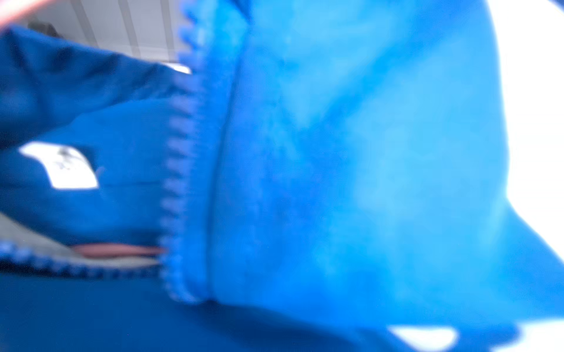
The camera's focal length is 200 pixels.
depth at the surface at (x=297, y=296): 6 centimetres
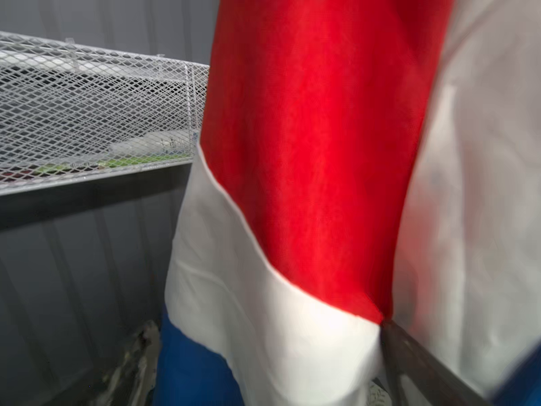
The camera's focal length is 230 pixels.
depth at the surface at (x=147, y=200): 39 centimetres
